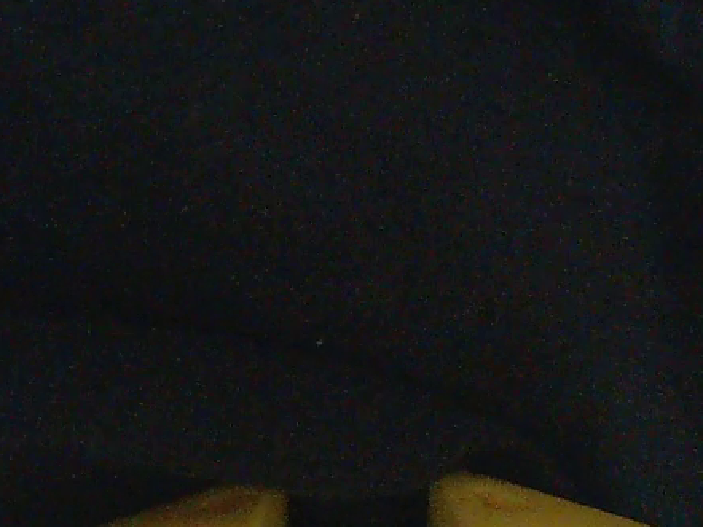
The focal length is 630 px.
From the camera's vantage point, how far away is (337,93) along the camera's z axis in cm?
8.8

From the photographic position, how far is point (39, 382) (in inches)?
3.11

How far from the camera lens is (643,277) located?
0.099 metres

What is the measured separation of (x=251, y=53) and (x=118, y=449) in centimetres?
5.5

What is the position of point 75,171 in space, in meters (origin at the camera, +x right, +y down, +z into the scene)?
(-0.037, -0.012, 0.085)

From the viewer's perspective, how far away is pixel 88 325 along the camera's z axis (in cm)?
8.6

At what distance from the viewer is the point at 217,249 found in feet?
0.287

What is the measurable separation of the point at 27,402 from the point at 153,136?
38 millimetres

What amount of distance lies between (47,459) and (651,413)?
0.288 ft

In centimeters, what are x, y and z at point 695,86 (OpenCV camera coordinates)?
(5.4, -2.8, 9.6)

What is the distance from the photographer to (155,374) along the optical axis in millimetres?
82

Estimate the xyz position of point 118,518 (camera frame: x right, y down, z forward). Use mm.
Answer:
(-30, 33, 80)

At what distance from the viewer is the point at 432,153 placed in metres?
0.090

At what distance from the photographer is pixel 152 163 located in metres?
0.086

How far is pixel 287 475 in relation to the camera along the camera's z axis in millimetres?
80

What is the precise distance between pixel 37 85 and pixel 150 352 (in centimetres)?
3.9

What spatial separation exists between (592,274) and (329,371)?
1.70 inches
